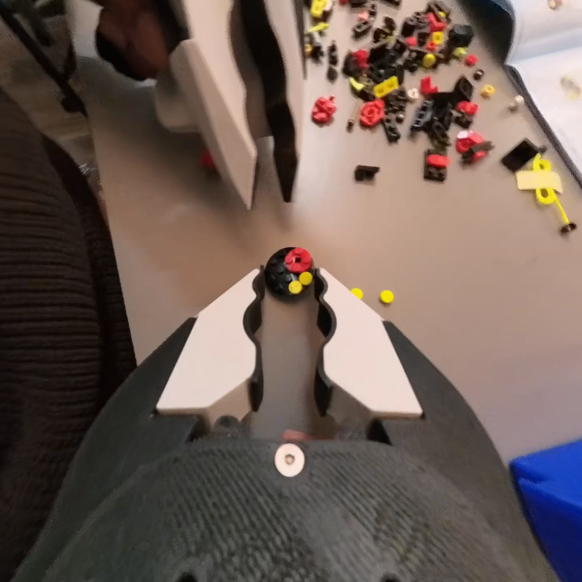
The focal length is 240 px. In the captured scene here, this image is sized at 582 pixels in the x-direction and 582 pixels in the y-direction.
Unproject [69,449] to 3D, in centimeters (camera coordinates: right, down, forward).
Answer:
(-10.3, 7.4, 11.3)

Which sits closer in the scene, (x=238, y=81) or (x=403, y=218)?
(x=238, y=81)

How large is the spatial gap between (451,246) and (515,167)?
8.5cm

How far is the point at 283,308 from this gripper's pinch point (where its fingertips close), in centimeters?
2.6

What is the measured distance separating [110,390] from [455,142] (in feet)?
0.958

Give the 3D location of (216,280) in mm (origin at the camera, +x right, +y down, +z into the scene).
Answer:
(-48, -7, 158)

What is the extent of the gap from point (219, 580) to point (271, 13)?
19.1 centimetres

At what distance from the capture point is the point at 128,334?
0.151 meters

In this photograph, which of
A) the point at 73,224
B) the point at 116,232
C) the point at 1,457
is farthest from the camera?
the point at 116,232

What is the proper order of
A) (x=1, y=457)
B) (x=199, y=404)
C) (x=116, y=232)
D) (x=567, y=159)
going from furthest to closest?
(x=567, y=159), (x=116, y=232), (x=1, y=457), (x=199, y=404)

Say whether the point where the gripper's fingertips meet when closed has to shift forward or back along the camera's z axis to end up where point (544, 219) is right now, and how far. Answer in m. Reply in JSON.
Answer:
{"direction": "forward", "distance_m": 0.027}

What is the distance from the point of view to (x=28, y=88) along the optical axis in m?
0.988

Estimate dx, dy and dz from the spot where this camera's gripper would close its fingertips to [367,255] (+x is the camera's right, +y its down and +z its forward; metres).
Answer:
(0.052, -0.010, 0.015)

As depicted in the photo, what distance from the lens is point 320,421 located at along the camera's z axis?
0.142 meters

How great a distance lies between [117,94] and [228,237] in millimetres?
147

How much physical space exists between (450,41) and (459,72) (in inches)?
1.12

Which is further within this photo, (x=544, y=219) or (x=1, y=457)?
(x=544, y=219)

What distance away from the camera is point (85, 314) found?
12.4cm

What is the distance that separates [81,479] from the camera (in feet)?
0.164

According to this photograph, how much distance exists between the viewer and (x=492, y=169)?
0.188m

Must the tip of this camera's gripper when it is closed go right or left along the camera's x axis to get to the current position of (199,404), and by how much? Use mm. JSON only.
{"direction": "left", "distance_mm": 24}

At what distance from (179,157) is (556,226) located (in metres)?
0.279

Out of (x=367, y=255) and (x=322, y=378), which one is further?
(x=367, y=255)

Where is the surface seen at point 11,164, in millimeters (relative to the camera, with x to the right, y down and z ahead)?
(-133, -60, 116)

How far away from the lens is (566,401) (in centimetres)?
15.0

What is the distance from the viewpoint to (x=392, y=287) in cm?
16.3

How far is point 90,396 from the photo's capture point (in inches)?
4.83
